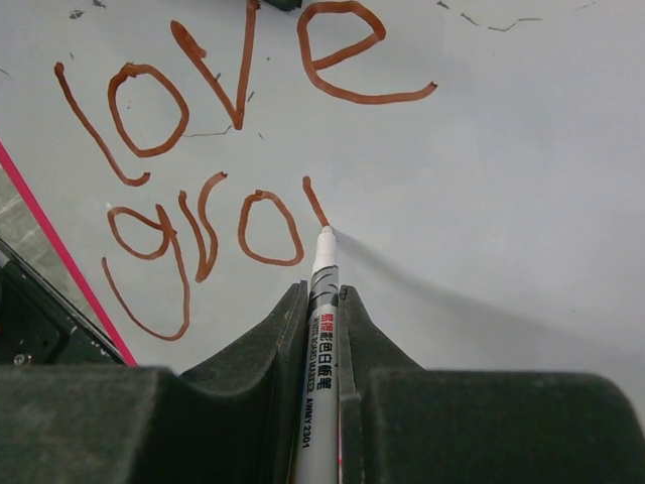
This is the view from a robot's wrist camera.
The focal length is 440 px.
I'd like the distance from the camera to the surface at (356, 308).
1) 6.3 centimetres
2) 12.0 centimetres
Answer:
2
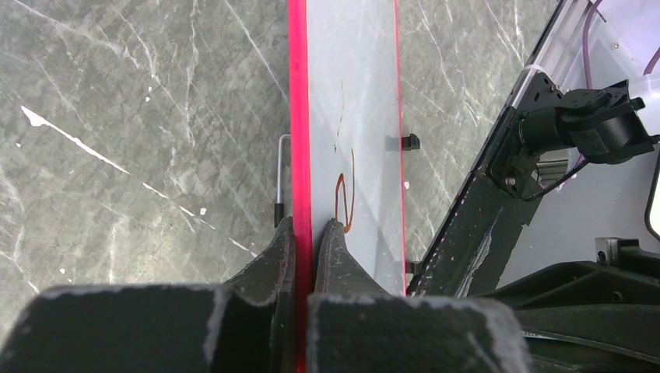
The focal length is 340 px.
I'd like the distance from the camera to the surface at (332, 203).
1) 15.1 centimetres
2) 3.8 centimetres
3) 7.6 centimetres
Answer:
1
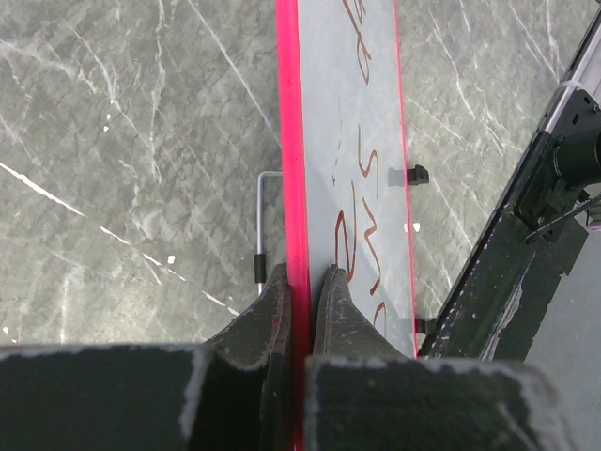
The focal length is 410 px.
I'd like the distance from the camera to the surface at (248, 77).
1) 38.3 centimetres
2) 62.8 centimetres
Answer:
1
